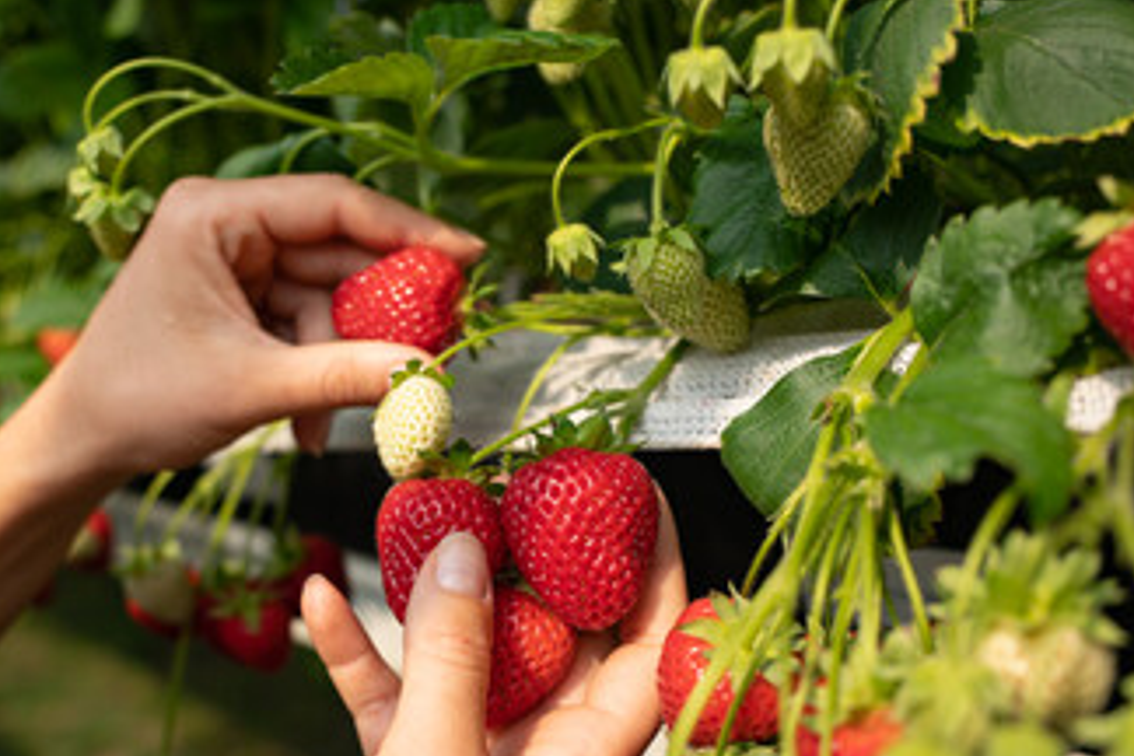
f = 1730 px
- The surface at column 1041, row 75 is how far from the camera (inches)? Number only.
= 14.8
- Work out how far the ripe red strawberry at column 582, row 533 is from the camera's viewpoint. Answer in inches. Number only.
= 16.2
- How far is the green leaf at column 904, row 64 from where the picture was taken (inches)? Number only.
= 15.0
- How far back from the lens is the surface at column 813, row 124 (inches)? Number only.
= 14.7
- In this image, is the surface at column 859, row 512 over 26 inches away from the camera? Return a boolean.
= False
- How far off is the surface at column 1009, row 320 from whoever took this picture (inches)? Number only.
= 13.9
